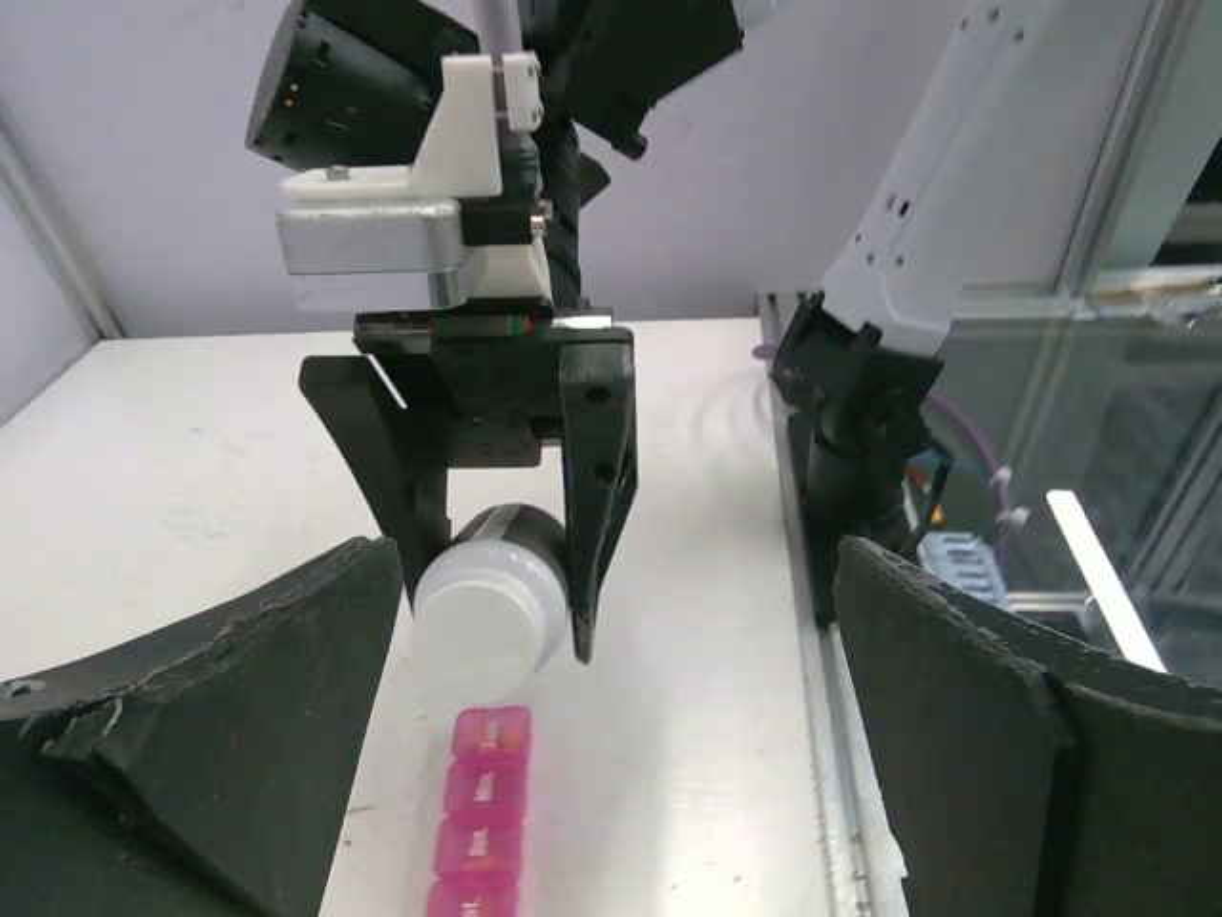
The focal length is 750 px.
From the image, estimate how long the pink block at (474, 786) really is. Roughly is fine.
Roughly 0.04 m.
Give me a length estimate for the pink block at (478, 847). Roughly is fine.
Roughly 0.04 m.
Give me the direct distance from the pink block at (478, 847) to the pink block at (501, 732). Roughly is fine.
Roughly 0.06 m.
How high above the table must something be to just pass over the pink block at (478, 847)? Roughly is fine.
Roughly 0.02 m.
